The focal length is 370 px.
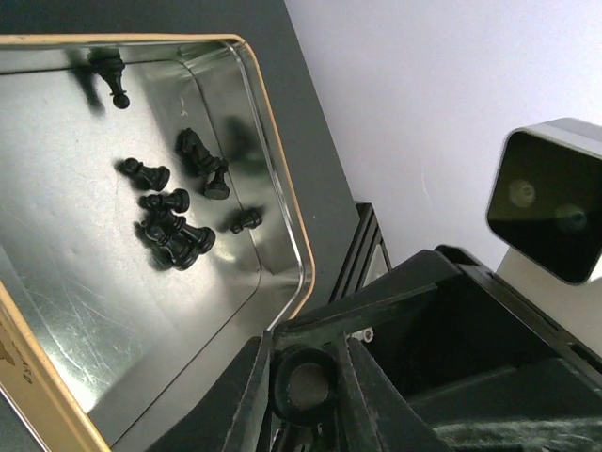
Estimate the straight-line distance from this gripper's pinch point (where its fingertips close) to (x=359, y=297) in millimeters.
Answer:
39

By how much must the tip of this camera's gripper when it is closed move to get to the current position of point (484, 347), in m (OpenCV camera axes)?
(0.067, 0.011, 0.040)

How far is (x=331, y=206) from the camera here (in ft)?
1.493

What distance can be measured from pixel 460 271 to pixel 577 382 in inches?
1.97

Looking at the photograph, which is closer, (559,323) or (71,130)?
(559,323)

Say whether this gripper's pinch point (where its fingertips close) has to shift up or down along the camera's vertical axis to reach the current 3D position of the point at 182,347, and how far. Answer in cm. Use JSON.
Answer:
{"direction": "down", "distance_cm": 4.4}

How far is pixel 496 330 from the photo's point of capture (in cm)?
13.1

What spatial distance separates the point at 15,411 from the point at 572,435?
0.667 feet

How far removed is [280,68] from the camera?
37.2 cm

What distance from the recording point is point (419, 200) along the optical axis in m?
0.550

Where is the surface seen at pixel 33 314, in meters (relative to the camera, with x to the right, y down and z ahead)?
(-0.120, 0.038, 0.163)

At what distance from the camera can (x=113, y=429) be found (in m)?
0.193

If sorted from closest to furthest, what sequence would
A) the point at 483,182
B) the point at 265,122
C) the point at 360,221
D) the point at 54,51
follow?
the point at 54,51
the point at 265,122
the point at 483,182
the point at 360,221

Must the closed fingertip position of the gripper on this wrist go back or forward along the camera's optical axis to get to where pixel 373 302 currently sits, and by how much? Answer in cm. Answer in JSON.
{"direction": "forward", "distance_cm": 3.1}

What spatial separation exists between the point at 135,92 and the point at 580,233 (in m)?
0.226

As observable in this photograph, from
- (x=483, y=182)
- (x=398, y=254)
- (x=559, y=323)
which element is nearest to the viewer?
(x=559, y=323)

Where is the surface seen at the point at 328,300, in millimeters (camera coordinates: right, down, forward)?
(32, 87, 444)

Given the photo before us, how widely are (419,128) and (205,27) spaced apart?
305 millimetres

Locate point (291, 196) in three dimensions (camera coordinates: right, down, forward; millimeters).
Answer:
(-8, -23, 265)

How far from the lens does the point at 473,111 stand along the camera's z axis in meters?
0.445

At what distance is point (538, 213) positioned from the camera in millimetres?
119

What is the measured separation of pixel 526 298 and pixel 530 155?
0.060 metres

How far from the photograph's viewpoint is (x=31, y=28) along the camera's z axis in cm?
17.2

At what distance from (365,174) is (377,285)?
0.436 m

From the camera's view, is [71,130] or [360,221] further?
[360,221]

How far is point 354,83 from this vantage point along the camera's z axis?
1.551 ft

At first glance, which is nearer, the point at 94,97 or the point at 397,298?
the point at 397,298
